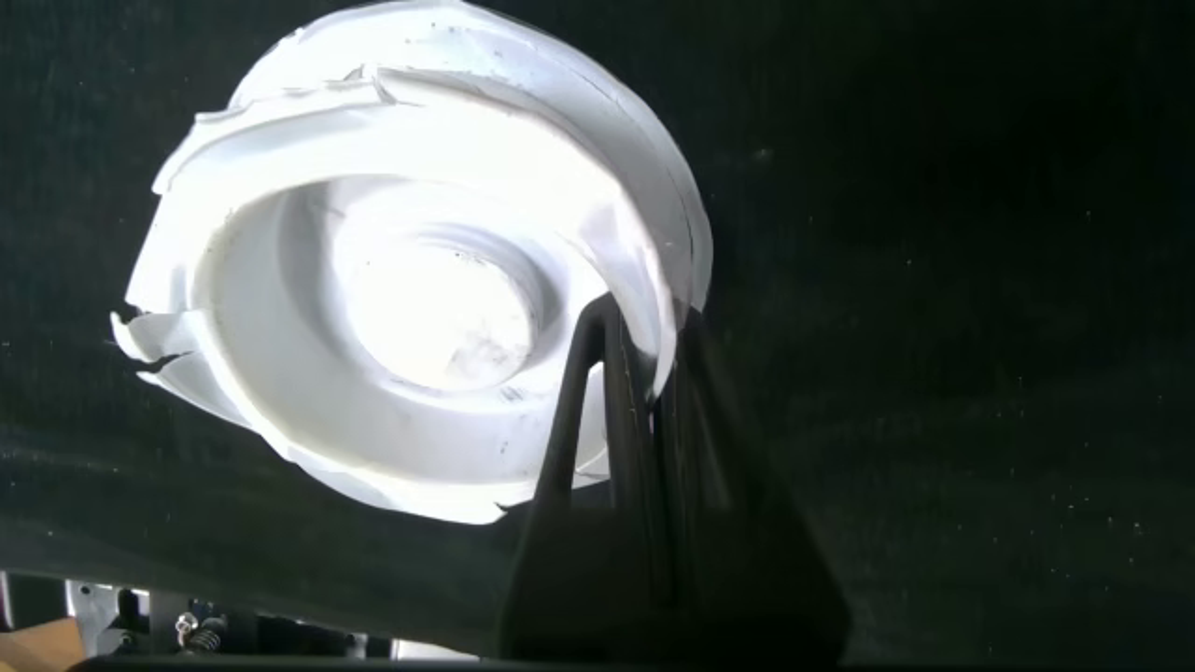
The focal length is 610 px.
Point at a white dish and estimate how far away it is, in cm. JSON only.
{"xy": [411, 346], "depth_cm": 13.9}
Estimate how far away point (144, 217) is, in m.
0.131
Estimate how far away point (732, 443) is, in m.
0.090
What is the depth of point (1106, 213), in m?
0.105
